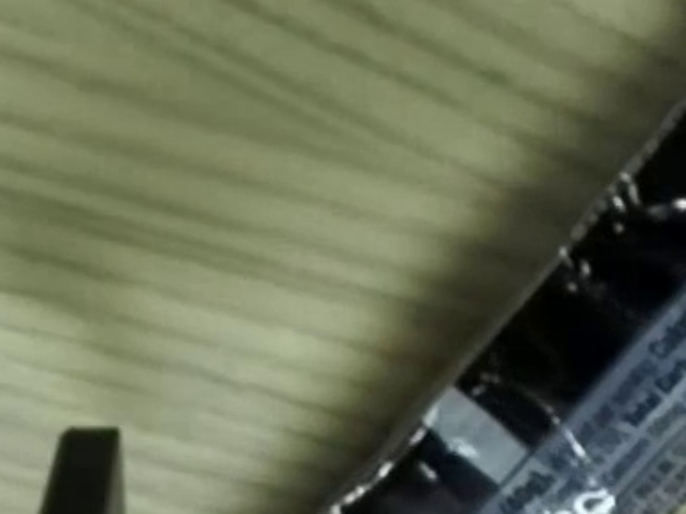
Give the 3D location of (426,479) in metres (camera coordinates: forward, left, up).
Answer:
(0.165, -0.010, -0.028)

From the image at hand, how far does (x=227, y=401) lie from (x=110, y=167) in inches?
1.45

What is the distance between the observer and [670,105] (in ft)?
0.564

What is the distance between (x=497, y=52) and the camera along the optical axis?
167 mm

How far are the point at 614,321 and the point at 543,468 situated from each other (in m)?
0.021

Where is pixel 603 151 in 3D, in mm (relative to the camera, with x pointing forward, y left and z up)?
(173, -33, 14)

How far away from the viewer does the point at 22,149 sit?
163 millimetres

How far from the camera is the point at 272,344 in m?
0.176

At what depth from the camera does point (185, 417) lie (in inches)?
7.01

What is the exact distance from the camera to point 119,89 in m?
0.162

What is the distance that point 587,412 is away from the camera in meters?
0.162

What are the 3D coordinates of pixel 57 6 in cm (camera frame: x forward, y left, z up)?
(15.8, 3.5, 3.1)

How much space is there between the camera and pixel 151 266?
0.559 ft

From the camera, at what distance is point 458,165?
6.73 inches
